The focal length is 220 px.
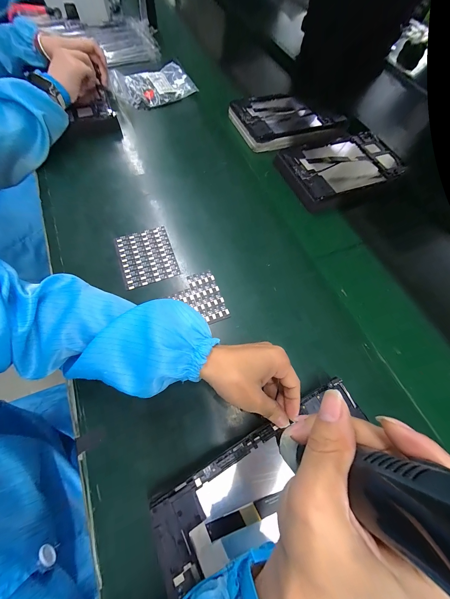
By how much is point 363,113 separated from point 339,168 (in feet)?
2.923

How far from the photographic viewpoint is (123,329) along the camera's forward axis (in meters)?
0.218

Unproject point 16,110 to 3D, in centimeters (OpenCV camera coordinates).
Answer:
(-34.0, -30.8, 36.3)

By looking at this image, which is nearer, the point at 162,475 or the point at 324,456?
the point at 324,456

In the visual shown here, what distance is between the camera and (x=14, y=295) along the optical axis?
0.723 ft

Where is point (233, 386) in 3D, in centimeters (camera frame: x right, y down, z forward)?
(0.9, 8.3, 21.2)

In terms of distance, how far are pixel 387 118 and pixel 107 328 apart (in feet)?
4.720

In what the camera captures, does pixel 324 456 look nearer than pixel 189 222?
Yes

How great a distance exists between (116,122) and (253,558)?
0.684 meters

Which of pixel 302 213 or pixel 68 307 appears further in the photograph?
pixel 302 213

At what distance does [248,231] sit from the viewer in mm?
468

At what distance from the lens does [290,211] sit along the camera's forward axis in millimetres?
440

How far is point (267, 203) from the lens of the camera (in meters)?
0.461

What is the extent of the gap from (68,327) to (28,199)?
527mm

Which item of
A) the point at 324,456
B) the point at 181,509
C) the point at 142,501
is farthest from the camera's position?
the point at 142,501

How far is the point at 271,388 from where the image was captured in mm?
270

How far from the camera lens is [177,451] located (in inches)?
10.10

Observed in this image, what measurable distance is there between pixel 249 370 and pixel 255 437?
0.087 meters

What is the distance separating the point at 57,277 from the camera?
0.824 ft

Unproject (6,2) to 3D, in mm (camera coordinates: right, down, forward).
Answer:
(-678, -922, 690)

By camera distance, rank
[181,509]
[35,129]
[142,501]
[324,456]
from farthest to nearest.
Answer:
[35,129] → [142,501] → [181,509] → [324,456]

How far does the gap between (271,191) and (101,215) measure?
33.0 centimetres

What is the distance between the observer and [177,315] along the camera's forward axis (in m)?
0.247
